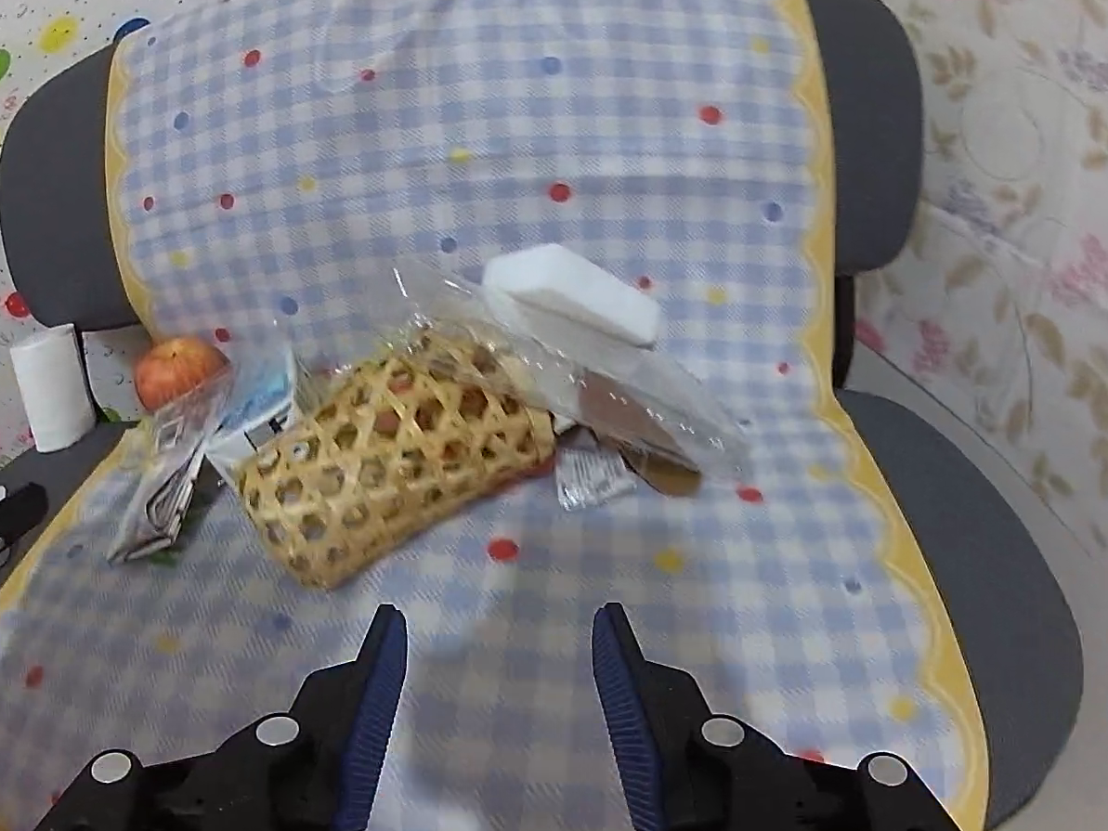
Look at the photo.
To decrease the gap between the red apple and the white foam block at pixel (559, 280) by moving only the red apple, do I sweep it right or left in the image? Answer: right
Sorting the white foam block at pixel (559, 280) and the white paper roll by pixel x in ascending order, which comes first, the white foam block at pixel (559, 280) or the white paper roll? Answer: the white paper roll
